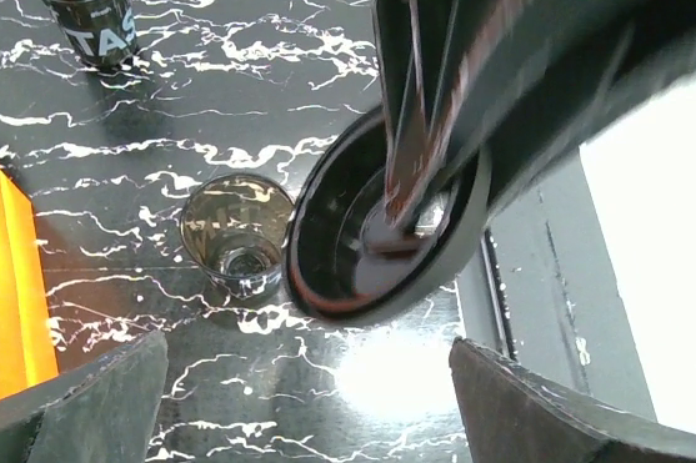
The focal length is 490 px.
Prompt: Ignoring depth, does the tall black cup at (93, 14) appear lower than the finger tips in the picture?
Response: No.

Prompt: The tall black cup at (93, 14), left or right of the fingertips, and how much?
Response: Approximately 8.0 in left.

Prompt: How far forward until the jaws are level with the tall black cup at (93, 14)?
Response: The tall black cup at (93, 14) is 15.3 in ahead.

